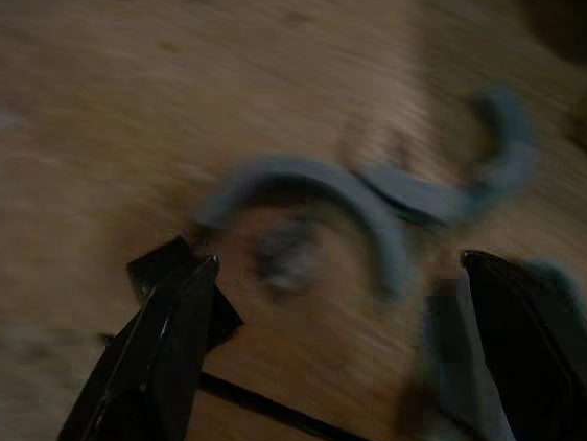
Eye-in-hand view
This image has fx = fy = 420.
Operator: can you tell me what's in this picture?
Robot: a dark, blurry view of a brownish wood-like surface with curved blue-grey pieces, a small greyish lump and some black items, with two black gripper fingers at the bottom.
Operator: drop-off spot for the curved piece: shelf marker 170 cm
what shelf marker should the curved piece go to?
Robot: 170 cm
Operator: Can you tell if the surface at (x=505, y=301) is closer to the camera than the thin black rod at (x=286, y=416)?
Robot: yep
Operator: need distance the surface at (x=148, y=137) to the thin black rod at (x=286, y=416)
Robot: About 97 millimetres apart.
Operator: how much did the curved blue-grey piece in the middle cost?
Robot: can't tell from the photo
